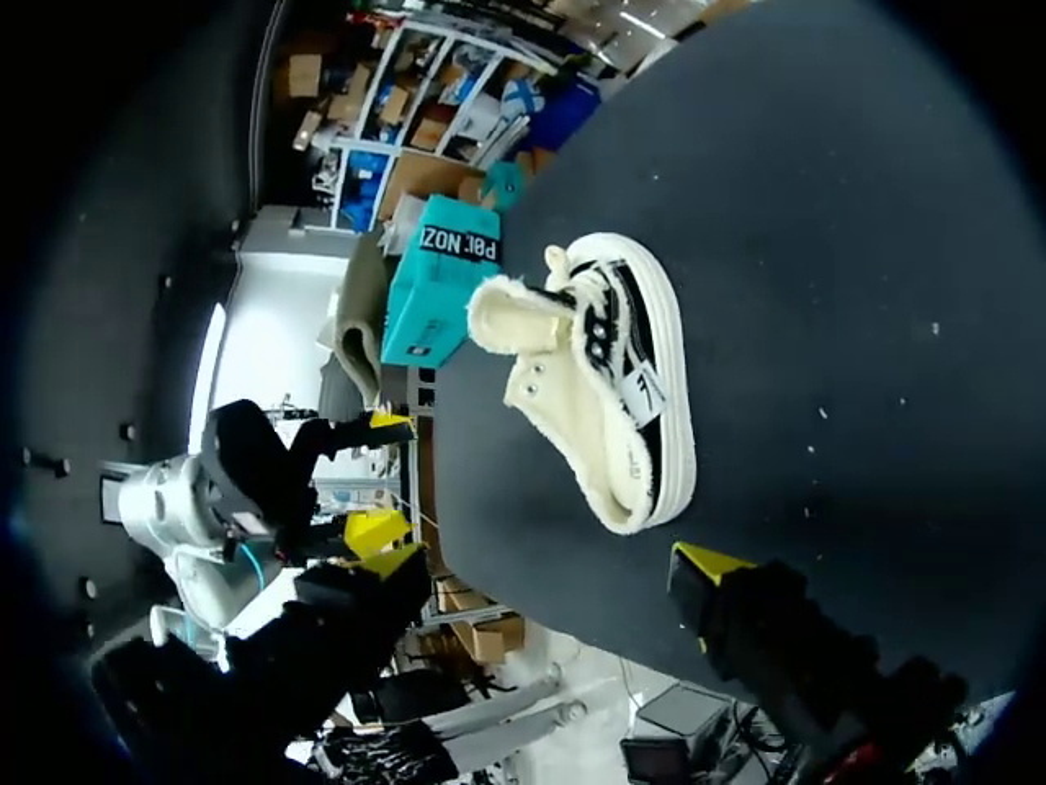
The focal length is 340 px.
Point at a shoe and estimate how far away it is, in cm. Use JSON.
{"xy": [603, 385], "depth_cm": 20.3}
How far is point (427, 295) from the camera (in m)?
0.481
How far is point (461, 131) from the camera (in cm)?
173.8
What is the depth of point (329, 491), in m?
1.453
